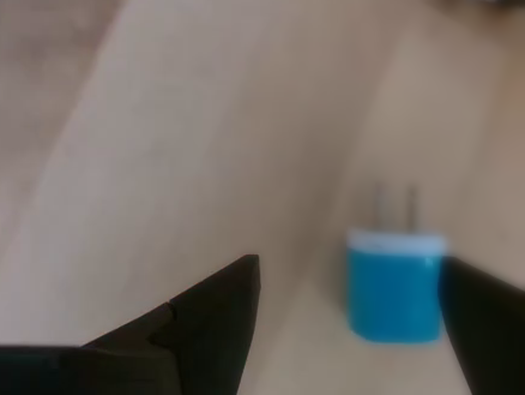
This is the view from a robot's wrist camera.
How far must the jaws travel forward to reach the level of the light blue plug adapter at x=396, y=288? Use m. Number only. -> 0.007
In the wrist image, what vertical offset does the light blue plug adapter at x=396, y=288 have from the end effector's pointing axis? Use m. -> down: 0.010
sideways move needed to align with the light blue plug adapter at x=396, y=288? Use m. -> right: 0.016
